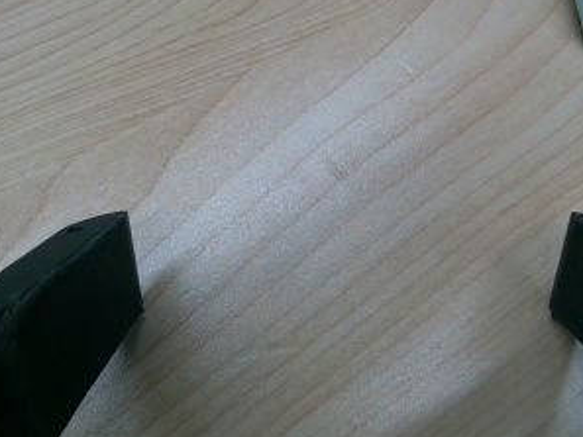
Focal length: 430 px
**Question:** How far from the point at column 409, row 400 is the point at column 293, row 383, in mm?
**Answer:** 24 mm.

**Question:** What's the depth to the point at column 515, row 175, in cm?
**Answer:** 10.7 cm.

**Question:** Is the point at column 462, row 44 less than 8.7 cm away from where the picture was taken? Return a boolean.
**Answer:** False

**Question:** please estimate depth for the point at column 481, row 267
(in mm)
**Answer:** 97 mm.

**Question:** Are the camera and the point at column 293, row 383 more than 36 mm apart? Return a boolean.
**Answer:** True

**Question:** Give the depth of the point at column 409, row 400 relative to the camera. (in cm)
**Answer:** 8.6 cm.

